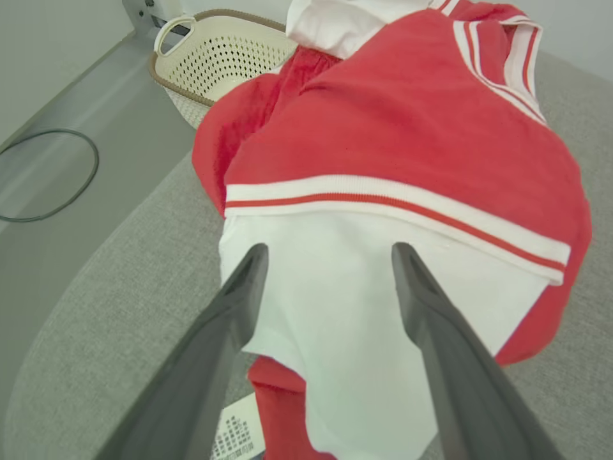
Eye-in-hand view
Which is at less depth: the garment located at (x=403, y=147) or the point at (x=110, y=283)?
garment located at (x=403, y=147)
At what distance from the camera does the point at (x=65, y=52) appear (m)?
0.601
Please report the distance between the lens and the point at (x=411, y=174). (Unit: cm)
12.4
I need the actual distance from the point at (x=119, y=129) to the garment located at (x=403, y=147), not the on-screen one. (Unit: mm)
813
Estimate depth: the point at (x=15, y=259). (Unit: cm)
59.0
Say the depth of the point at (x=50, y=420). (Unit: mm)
170
